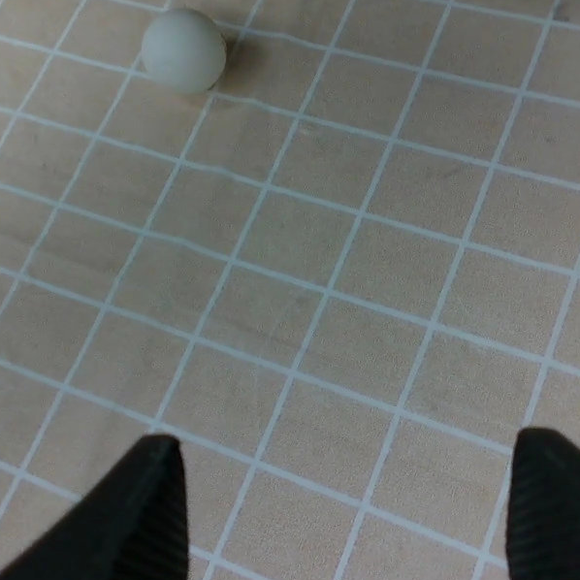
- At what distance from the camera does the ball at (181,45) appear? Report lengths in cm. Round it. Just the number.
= 40
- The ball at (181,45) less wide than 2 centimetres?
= no
